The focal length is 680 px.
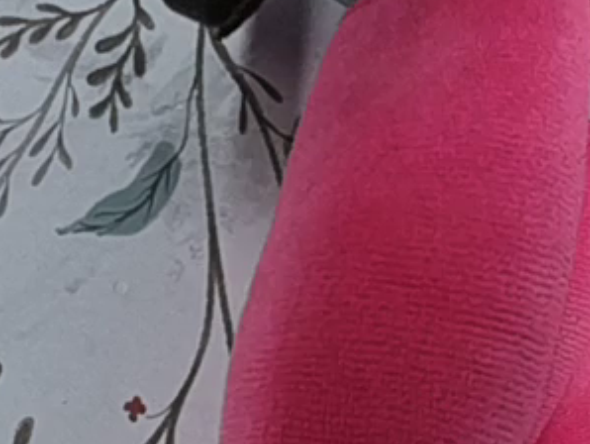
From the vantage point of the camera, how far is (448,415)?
0.257 feet

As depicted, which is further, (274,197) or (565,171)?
(274,197)

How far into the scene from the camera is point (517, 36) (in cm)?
9.6

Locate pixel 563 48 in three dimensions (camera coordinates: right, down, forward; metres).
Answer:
(0.041, -0.027, 0.097)

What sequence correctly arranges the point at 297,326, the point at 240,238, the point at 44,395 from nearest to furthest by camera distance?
the point at 297,326, the point at 44,395, the point at 240,238

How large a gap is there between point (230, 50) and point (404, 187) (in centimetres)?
6.5

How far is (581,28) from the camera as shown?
0.329 feet

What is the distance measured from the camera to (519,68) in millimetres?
94

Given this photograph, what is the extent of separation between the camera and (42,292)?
4.39 inches

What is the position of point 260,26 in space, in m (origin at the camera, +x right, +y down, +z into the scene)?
(-0.008, -0.042, 0.142)

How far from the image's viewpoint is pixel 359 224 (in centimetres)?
8.7

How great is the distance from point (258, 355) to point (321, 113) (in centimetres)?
3.8

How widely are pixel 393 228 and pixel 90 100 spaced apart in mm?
68

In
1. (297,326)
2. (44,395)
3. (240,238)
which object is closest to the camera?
(297,326)

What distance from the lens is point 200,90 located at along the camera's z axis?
133 mm

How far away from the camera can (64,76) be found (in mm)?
123

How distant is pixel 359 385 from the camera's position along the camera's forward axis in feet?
0.25

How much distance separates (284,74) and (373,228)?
2.56 inches

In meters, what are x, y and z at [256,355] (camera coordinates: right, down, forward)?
(-0.005, 0.017, 0.085)

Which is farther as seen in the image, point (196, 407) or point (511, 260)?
point (196, 407)

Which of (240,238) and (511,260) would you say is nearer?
(511,260)

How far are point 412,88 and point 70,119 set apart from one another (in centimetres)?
6.5
